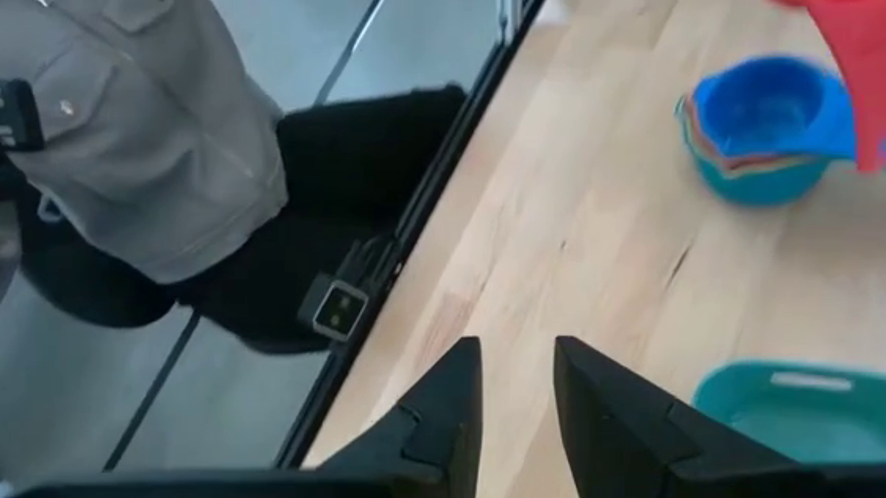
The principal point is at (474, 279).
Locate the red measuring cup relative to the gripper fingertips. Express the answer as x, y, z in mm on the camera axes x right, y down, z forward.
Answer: (132, -106, 68)
